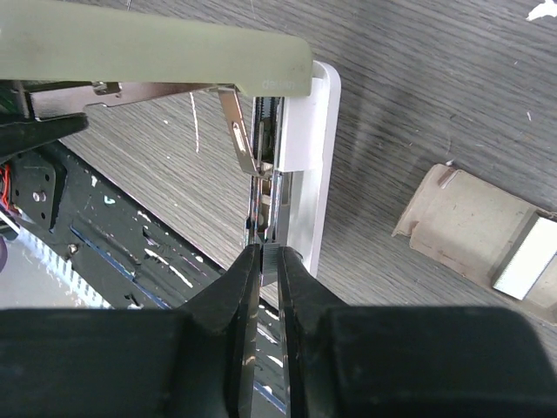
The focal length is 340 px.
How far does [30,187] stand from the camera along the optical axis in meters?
0.305

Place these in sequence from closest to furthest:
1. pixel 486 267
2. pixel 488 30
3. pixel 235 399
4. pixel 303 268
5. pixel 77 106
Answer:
pixel 235 399 < pixel 77 106 < pixel 303 268 < pixel 488 30 < pixel 486 267

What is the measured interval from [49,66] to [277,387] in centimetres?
22.8

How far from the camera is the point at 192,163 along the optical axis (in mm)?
222

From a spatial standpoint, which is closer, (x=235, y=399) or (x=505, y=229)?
(x=235, y=399)

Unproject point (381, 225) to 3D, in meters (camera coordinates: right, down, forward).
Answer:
(0.055, 0.007, 0.174)

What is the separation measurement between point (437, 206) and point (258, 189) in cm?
8.4

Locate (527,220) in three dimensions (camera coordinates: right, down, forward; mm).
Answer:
(107, 3, 143)

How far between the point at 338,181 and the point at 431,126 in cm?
5.1

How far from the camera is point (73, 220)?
0.297 m

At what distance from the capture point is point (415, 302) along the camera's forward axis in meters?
0.176

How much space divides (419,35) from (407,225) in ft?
0.278

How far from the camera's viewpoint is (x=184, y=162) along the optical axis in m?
0.225

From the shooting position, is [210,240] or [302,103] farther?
[210,240]

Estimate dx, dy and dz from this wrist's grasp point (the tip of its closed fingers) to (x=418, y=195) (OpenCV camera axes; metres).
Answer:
(0.067, -0.026, 0.003)

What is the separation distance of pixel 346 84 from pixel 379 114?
0.072ft

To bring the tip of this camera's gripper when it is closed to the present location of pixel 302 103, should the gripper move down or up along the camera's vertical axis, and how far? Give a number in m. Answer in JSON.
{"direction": "up", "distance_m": 0.060}

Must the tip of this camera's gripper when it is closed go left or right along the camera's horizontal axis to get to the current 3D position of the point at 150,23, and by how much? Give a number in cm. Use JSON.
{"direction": "left", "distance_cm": 2.8}

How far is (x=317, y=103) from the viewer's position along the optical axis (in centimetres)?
13.7

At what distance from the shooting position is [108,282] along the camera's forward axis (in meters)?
0.292

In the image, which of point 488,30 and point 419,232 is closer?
point 488,30

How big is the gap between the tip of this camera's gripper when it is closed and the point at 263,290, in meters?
0.079

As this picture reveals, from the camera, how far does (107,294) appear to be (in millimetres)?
297

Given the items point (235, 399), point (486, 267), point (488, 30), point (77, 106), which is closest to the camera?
point (235, 399)

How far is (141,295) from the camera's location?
27.7cm

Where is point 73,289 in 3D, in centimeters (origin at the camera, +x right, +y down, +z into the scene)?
(-19.0, 7.3, 32.2)
